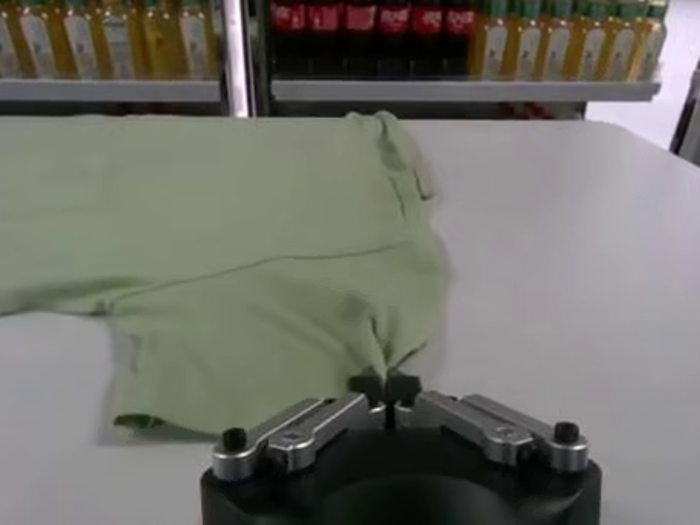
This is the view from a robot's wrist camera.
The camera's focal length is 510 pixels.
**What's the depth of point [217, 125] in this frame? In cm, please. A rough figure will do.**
55cm

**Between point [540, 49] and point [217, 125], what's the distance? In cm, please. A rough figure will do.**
84cm

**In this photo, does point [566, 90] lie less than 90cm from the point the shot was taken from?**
no

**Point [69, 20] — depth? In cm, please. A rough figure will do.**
99cm

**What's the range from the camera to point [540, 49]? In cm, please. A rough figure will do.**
109cm

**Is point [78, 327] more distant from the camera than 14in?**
no

